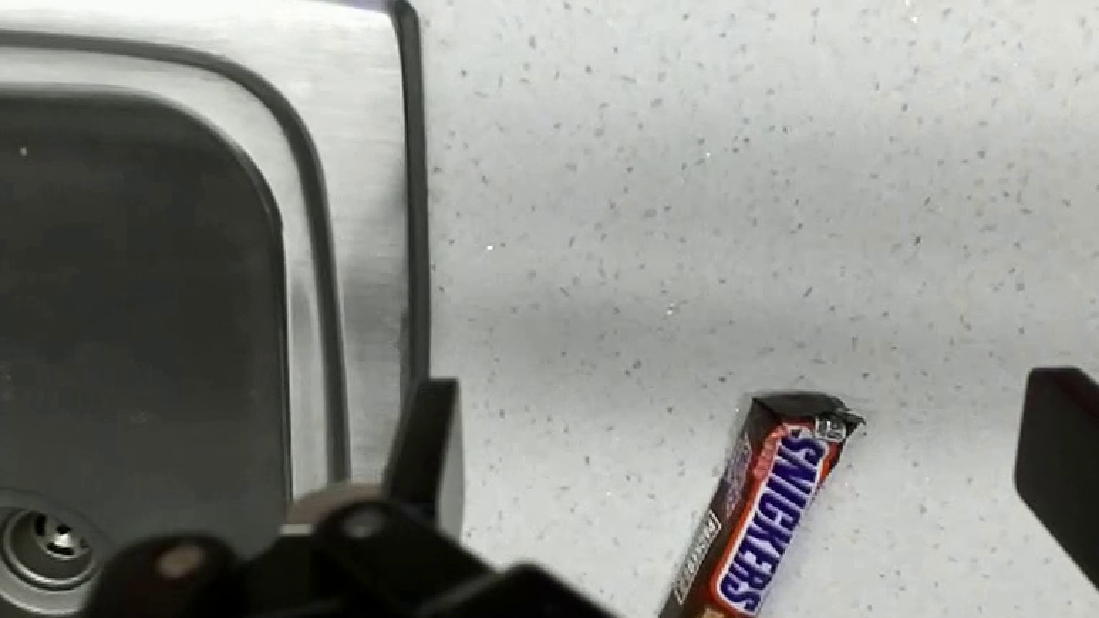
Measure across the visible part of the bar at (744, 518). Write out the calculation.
Physical size ≈ 3.1 cm
Endpoints: (712, 501), (791, 544)
Apparent size = √((791 − 712)² + (544 − 501)²) = 90 px
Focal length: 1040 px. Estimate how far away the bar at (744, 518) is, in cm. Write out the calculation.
Distance = focal length × physical size / apparent size = 1040 × 3.1 / 90 = 35.8 cm
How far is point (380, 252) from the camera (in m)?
0.350
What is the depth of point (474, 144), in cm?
34.0
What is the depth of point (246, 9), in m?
0.323
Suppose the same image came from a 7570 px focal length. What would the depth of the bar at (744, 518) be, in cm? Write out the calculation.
Distance = focal length × physical size / apparent size = 7570 × 3.1 / 90 = 260.7 cm
